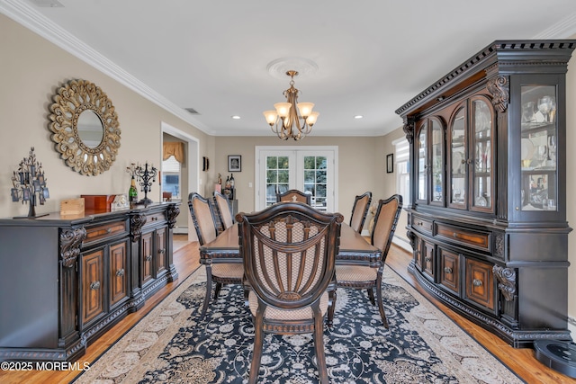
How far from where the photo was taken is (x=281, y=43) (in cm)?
239

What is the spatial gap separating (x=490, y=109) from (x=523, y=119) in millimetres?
247

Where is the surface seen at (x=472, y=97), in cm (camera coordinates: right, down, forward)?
(164, -84, 251)

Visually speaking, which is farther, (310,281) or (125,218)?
(125,218)

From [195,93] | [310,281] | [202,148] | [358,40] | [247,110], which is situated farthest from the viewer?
[202,148]

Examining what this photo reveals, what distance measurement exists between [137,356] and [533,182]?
3.08 metres

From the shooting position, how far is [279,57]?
2.64 m

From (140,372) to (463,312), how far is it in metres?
2.56

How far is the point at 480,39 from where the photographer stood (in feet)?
7.62

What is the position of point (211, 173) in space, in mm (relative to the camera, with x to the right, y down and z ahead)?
(-1701, -418, 6238)

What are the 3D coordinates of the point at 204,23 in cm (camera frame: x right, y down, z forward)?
(-62, -125, 210)

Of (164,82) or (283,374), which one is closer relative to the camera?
(283,374)

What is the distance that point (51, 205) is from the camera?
225 cm

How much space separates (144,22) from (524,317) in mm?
3522

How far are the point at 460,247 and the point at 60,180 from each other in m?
3.48

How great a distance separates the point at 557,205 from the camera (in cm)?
205

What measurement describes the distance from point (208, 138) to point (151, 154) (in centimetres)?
255

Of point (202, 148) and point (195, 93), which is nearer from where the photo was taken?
point (195, 93)

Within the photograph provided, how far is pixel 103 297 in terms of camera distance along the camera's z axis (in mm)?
2248

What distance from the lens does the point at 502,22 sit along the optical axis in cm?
208

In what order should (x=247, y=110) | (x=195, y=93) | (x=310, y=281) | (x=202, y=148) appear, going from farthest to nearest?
(x=202, y=148) > (x=247, y=110) > (x=195, y=93) > (x=310, y=281)

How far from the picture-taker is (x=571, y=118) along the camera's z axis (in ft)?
6.72

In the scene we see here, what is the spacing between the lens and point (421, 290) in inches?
124
